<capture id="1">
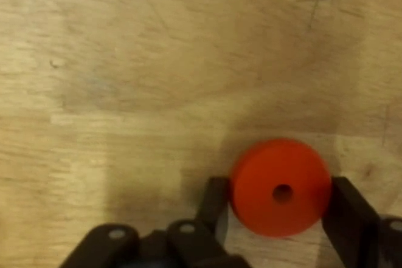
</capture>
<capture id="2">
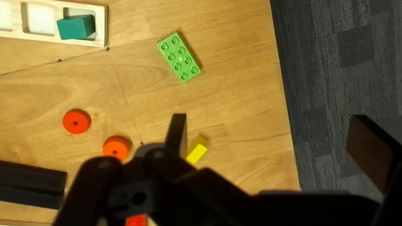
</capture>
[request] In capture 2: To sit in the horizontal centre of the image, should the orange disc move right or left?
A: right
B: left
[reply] A
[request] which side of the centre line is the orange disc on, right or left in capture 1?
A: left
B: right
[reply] B
